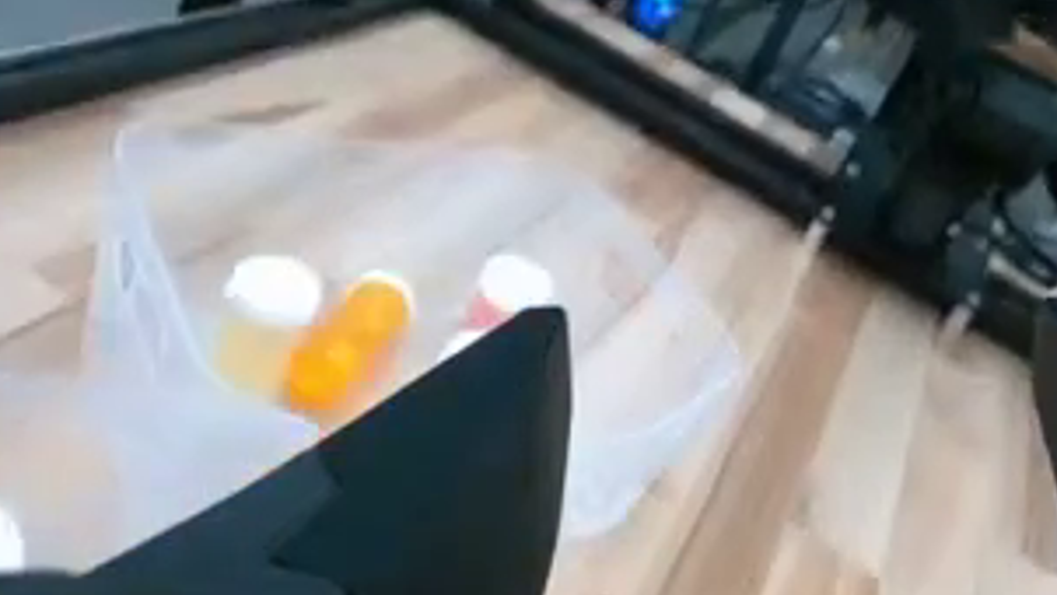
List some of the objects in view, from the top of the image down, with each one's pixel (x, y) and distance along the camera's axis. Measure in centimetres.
1. white round lid: [264, 288], 34.7 cm
2. orange bottle: [334, 362], 40.6 cm
3. clear plastic container: [652, 369], 53.2 cm

